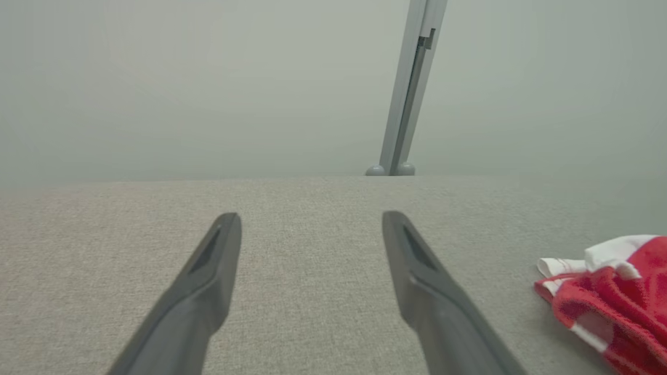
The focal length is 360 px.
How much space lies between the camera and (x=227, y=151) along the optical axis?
0.655 metres

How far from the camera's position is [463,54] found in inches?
26.53

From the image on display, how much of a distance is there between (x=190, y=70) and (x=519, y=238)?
0.525m

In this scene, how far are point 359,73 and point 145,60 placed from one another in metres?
0.351

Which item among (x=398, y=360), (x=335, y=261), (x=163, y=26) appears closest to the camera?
(x=398, y=360)

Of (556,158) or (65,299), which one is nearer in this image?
(65,299)

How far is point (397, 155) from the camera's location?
0.758 m

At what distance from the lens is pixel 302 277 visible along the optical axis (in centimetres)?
24.8

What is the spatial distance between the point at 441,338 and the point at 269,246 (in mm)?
221

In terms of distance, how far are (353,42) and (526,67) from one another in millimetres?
357

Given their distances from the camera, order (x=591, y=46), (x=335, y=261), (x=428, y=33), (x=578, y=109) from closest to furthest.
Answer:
(x=335, y=261), (x=428, y=33), (x=591, y=46), (x=578, y=109)

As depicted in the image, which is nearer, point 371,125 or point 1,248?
point 1,248

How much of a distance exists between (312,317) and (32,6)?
59.6 centimetres

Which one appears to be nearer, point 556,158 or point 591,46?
point 591,46

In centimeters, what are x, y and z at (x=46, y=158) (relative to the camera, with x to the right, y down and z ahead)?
(-49.2, -5.1, 58.7)

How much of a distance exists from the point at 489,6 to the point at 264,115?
1.439ft

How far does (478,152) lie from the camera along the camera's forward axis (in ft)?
2.596

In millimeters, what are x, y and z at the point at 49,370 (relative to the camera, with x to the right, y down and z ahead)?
(-146, 94, 172)

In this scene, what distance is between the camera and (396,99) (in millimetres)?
685

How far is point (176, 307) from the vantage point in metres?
0.070

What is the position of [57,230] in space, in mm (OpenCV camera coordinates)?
(-223, 34, 275)

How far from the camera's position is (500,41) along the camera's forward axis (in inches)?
26.51

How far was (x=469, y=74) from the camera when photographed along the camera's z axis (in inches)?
27.40
